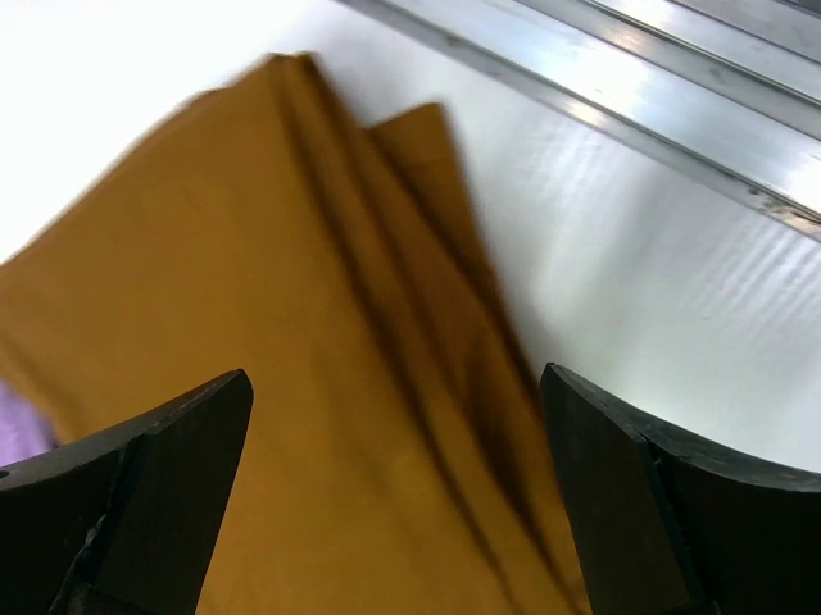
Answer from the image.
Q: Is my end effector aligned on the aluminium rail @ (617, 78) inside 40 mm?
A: no
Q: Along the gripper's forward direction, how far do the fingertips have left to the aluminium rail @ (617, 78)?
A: 92 mm
